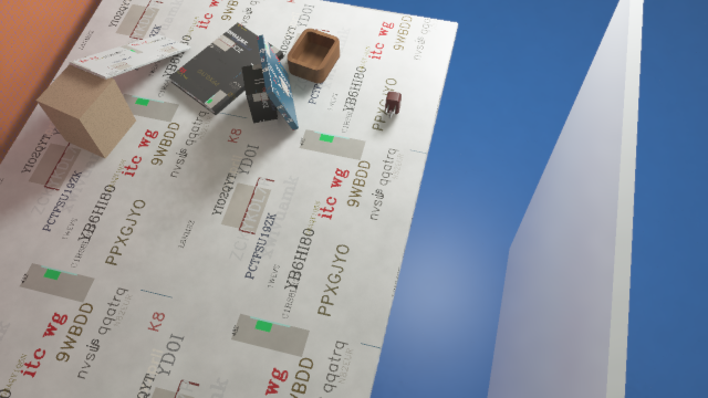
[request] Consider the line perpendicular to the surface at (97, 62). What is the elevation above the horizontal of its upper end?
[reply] around 58°
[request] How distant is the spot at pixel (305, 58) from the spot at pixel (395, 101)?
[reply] around 207mm
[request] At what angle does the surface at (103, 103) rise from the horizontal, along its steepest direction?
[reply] around 90°
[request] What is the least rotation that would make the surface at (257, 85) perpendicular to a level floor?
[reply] around 90°
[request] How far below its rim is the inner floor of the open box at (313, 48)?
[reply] around 29mm
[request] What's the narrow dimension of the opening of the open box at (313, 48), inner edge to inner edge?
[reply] around 57mm
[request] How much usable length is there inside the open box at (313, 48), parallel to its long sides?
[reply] around 71mm
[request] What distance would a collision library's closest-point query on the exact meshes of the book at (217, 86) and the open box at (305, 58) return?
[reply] around 22mm
